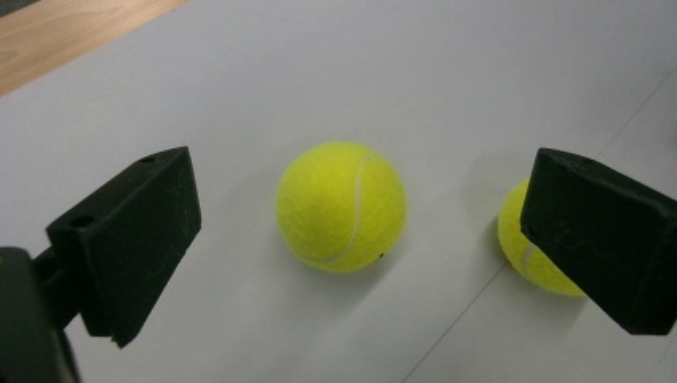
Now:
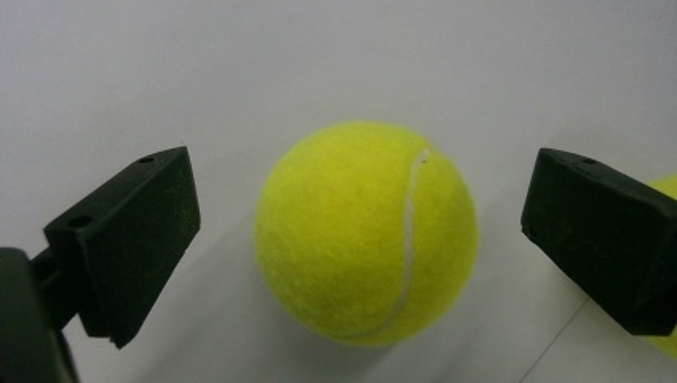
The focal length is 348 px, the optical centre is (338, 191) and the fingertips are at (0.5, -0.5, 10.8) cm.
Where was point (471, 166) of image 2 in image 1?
[419, 178]
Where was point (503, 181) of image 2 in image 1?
[442, 188]
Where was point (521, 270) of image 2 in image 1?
[455, 245]
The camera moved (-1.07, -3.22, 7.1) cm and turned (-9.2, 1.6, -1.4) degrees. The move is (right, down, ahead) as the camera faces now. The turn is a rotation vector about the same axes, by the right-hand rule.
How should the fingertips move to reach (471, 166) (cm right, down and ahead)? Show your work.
In image 1: (419, 178)
Lens distortion: small
Without the rotation = (419, 178) rotated by (9.2, -1.6, 1.4) degrees = (411, 123)
Disparity in x = 411 - 471 = -60 px
Pixels from centre = 411 - 338 = 73 px
Depth = (focal length * move right - pixels from centre * move ahead) / disparity = (348 * (-1.07) - 73 * 7.1) / (-60) = (-372.36 - 518.3) / (-60) = -890.66 / (-60) = 14.8 cm
Right of the camera = (x - centre x) * depth / focal length = (471 - 338) * 14.8 / 348 = 5.7 cm
Down from the camera = (y - centre y) * depth / focal length = (166 - 191) * 14.8 / 348 = -1.1 cm
From the fingertips = (right, down, depth) - fingertips = (5.7, -1.1, 14.8) - (0.5, -0.5, 10.8) = (5.2, -0.6, 4.0) cm
Between the fingers? no
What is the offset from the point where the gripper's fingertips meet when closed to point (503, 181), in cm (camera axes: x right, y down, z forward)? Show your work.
In image 1: (442, 188)
Lens distortion: small
Without the rotation = (442, 188) rotated by (9.2, -1.6, 1.4) degrees = (434, 134)
Disparity in x = 434 - 503 = -69 px
Pixels from centre = 434 - 338 = 96 px
Depth = (focal length * move right - pixels from centre * move ahead) / disparity = (348 * (-1.07) - 96 * 7.1) / (-69) = (-372.36 - 681.6) / (-69) = -1053.96 / (-69) = 15.3 cm
Right of the camera = (x - centre x) * depth / focal length = (503 - 338) * 15.3 / 348 = 7.3 cm
Down from the camera = (y - centre y) * depth / focal length = (181 - 191) * 15.3 / 348 = -0.4 cm
From the fingertips = (right, down, depth) - fingertips = (7.3, -0.4, 15.3) - (0.5, -0.5, 10.8) = (6.8, 0.1, 4.5) cm
Between the fingers? no
